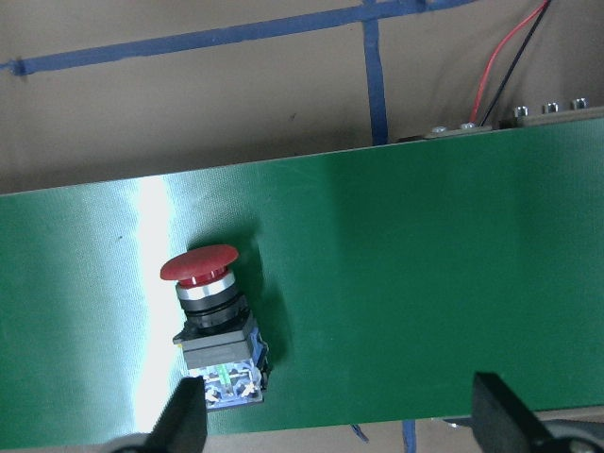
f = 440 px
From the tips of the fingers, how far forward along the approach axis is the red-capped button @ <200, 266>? Around 5.7 cm to go.
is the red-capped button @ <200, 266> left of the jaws Yes.
